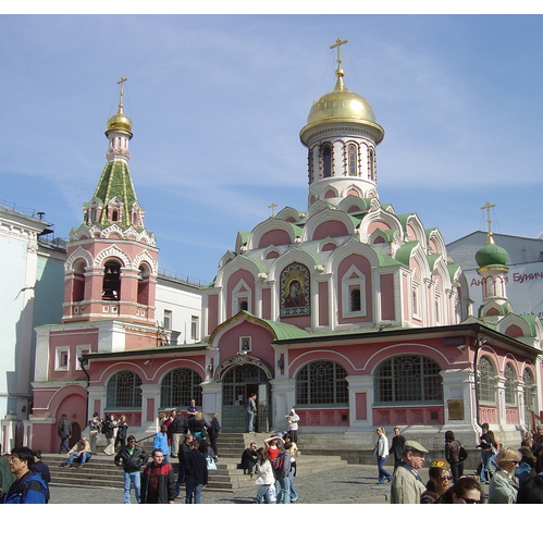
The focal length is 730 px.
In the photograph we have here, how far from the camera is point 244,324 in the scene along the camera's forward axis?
23731 millimetres

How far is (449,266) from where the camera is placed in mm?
30098

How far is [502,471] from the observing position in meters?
6.71

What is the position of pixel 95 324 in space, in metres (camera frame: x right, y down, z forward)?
(-6.82, 2.06, 28.21)

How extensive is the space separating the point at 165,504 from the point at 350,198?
774 inches

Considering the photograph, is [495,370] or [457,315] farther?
[457,315]

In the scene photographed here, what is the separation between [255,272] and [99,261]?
23.1ft

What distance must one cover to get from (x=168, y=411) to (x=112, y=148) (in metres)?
13.5

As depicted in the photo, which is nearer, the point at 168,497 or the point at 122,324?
the point at 168,497

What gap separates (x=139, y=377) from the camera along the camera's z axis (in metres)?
25.7

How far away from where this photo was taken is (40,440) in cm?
2909

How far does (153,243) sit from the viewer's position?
103 ft

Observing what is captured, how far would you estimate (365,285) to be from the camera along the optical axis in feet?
79.6

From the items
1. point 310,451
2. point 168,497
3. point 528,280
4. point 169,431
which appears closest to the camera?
point 168,497

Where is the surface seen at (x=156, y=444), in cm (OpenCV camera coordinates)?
(-216, 324, 1371)

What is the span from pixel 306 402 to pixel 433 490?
15884 millimetres

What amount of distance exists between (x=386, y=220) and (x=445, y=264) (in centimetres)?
355

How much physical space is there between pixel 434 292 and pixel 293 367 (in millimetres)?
7611

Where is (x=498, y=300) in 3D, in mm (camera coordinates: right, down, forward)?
(9526, 1229, 30653)

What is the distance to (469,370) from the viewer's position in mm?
19647

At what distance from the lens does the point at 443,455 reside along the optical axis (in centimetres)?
1918

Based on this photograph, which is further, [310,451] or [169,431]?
[310,451]

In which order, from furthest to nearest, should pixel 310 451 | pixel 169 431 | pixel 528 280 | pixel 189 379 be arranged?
pixel 528 280, pixel 189 379, pixel 310 451, pixel 169 431
